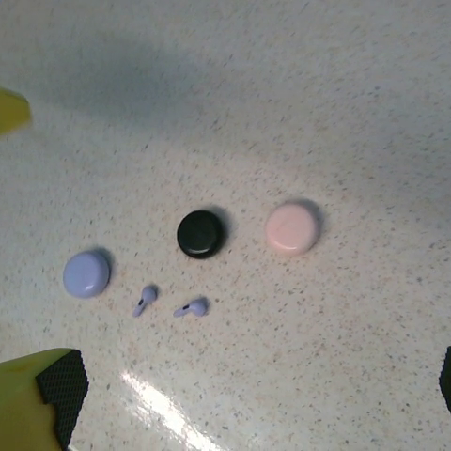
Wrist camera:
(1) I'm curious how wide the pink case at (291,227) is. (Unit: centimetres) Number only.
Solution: 4.9
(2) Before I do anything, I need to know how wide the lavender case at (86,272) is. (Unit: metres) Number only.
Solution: 0.049
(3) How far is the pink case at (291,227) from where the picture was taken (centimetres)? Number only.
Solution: 33.0
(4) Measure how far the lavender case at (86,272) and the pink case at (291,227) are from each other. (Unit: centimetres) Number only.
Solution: 21.6
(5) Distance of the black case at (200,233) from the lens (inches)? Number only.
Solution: 13.9
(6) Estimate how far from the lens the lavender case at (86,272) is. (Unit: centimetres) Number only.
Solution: 37.6
